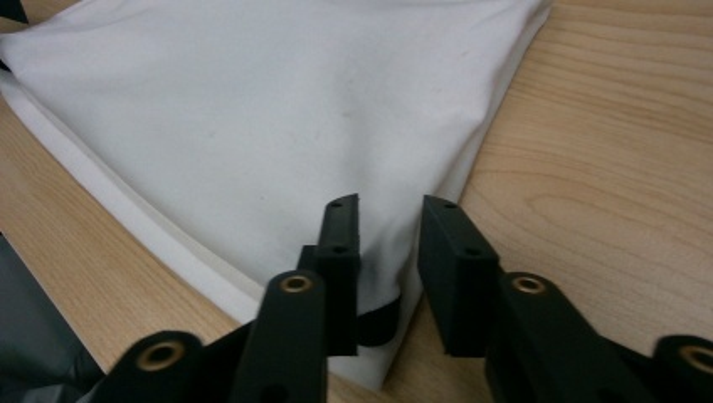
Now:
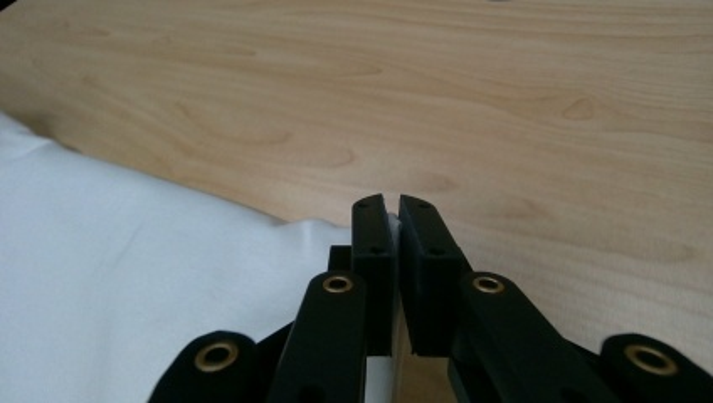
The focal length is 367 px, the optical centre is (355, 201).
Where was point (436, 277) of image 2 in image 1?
on the gripper
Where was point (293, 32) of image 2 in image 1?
out of view
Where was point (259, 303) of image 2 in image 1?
out of view
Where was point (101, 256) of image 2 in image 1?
out of view
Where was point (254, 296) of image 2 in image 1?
out of view
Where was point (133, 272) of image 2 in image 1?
out of view
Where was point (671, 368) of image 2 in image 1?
on the gripper
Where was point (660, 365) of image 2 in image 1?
on the gripper
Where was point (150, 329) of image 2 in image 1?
out of view
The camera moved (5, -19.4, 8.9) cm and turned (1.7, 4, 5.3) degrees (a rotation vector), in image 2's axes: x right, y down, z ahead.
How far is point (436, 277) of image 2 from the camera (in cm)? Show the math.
Same point in image 1: it moves with the camera, so can't triangulate
Depth by eye ~ 7.6 cm
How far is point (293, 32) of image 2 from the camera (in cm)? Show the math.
Same point in image 1: out of view, so can't triangulate
Depth by eye ~ 25.7 cm
